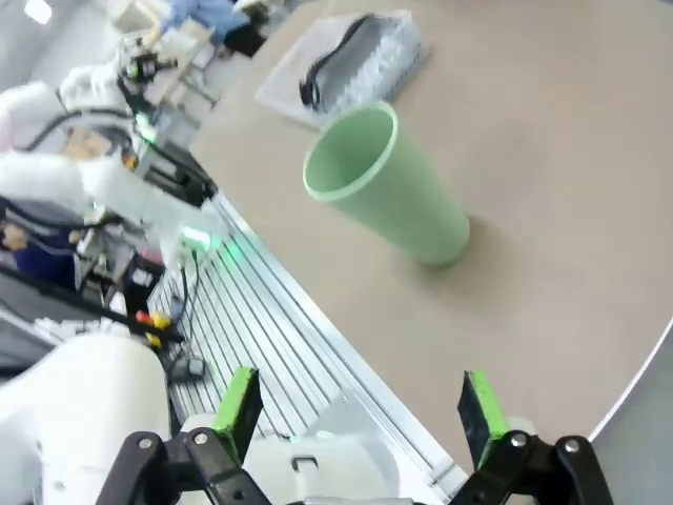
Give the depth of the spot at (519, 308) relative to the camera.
30.0 centimetres

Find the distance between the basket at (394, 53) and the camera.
48.2 centimetres

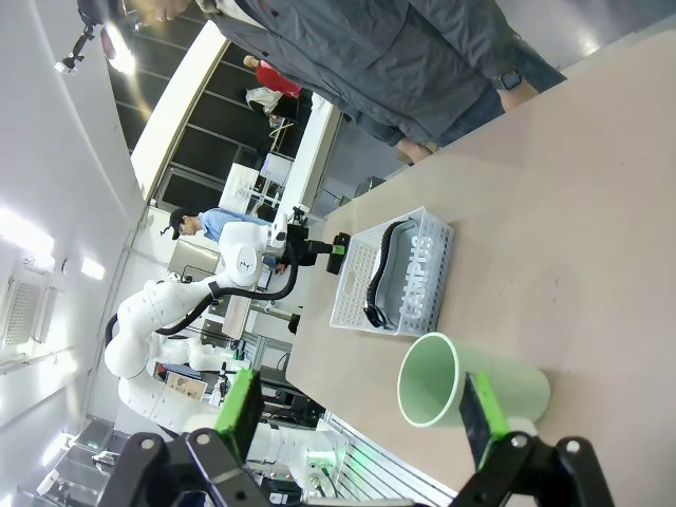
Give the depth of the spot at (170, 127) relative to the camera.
512.8 centimetres

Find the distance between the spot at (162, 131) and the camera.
511.0 centimetres

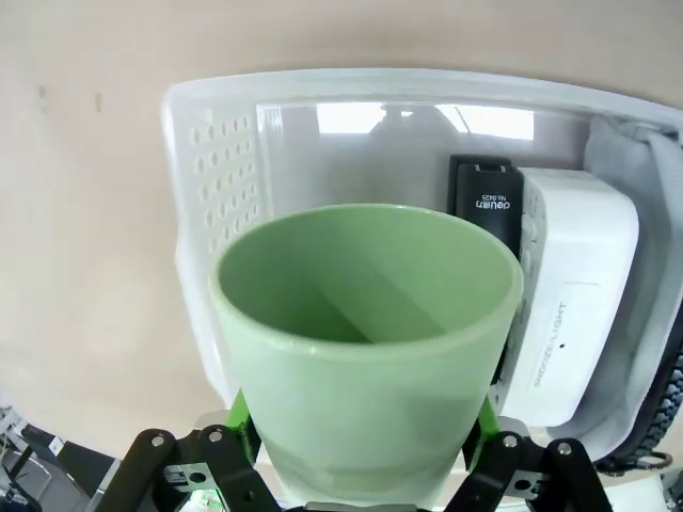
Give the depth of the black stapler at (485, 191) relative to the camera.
15.9 centimetres

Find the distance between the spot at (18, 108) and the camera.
22.0 centimetres

